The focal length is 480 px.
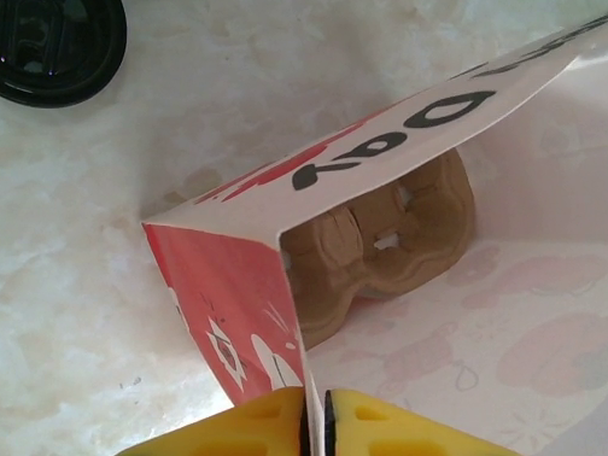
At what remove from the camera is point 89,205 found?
0.30 meters

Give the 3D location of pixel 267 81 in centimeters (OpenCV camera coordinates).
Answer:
(-2.5, -10.2, 33.4)

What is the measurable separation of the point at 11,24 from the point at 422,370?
0.28m

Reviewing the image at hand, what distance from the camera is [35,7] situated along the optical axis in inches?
10.45

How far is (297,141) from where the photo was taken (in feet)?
1.13

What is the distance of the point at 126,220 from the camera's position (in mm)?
303

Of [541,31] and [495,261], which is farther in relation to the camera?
[541,31]

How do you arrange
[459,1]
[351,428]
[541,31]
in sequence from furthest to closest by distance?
[541,31]
[459,1]
[351,428]

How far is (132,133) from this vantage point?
0.30 meters

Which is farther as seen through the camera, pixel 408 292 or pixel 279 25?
pixel 279 25

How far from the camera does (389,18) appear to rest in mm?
367

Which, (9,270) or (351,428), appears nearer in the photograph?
(351,428)

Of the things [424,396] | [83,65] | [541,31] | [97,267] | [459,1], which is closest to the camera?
[424,396]

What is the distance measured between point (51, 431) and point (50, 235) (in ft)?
0.39

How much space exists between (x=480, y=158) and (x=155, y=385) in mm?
263

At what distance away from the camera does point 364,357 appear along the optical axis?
263 millimetres

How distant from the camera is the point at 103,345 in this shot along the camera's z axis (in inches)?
11.79

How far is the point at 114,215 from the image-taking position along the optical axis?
0.30m

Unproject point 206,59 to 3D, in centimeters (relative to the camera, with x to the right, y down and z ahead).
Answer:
(-6.5, -11.2, 32.0)

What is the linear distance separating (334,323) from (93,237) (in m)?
0.16

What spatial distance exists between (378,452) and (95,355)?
27.2cm

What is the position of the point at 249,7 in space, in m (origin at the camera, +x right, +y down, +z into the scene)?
(-0.038, -0.151, 0.329)

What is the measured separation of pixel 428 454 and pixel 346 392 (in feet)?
0.07
